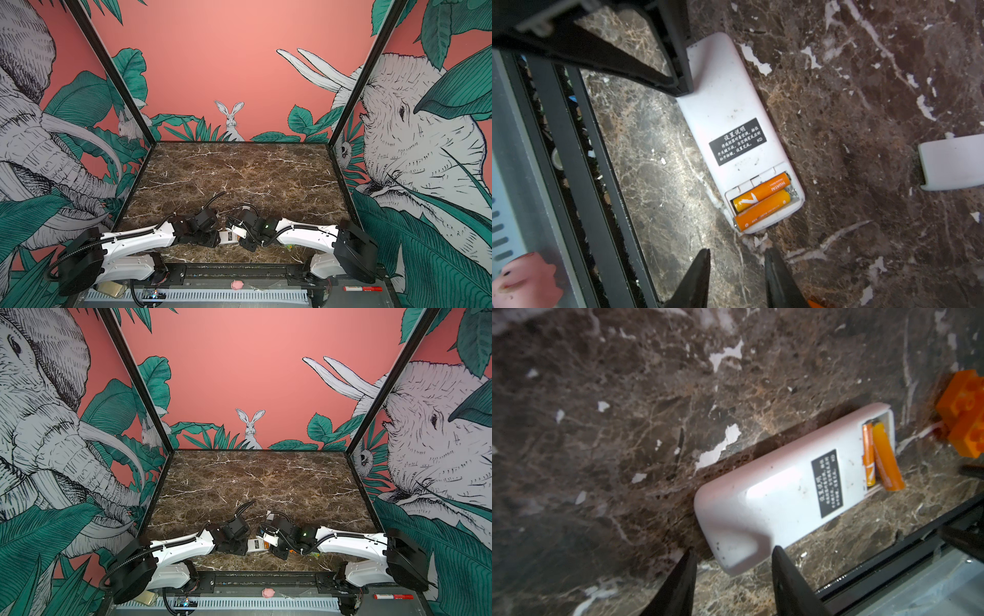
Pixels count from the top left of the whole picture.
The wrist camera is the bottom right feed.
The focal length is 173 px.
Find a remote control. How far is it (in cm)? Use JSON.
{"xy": [771, 499], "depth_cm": 9.0}
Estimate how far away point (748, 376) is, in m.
0.091
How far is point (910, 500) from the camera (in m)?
0.161
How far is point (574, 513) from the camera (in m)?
0.082
